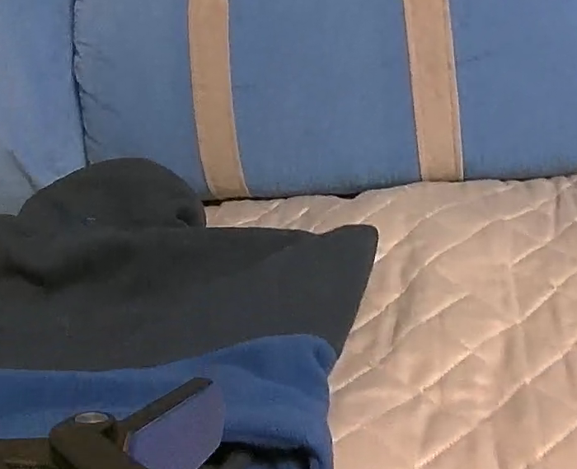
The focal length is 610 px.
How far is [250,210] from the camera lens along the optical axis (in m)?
0.604

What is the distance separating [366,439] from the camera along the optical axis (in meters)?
0.321

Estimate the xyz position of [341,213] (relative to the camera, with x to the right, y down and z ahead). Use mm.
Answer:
(46, -19, 539)

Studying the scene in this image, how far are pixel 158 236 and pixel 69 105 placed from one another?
0.266m

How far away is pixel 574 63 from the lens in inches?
19.39

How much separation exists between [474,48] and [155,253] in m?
0.323

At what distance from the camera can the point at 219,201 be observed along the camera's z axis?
64.0 centimetres

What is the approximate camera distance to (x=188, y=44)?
0.584 m

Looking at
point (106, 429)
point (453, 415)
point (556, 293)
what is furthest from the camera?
point (556, 293)

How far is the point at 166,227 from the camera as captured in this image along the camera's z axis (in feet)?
1.646

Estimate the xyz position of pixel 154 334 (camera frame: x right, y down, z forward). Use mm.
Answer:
(-97, 70, 433)

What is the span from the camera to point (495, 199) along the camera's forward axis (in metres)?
0.511

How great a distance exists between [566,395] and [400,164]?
0.975 feet

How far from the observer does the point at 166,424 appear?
0.344ft

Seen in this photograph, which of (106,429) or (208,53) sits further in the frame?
(208,53)

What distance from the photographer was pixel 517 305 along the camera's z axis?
0.391m

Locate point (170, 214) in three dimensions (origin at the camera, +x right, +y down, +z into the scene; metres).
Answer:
(-0.101, -0.017, 0.520)

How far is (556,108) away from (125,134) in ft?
1.397

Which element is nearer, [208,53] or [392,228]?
[392,228]

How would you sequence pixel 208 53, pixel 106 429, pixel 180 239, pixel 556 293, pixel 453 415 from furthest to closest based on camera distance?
pixel 208 53 > pixel 180 239 > pixel 556 293 > pixel 453 415 > pixel 106 429

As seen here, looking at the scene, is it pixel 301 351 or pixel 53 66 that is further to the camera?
pixel 53 66

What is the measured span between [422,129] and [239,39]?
19.3 centimetres

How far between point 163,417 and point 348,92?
48.1cm
